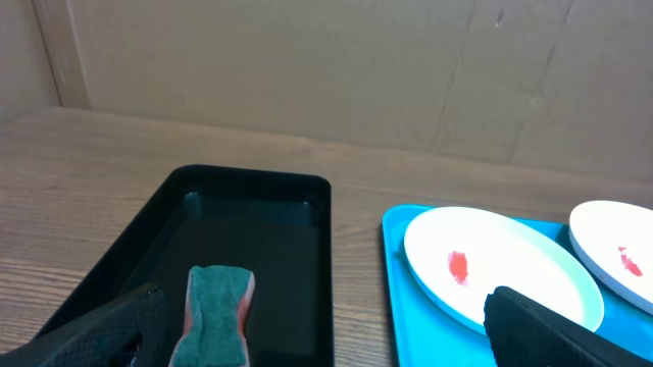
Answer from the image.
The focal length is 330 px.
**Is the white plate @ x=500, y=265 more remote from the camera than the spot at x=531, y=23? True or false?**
False

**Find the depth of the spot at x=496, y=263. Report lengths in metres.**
Estimated at 0.362m.

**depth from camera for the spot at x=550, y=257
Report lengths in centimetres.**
Around 36.0cm.

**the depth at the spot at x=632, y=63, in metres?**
Estimated at 0.535m.

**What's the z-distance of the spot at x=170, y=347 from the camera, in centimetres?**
Approximately 25.0cm.

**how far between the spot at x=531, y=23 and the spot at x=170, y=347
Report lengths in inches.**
It comes to 25.3in.

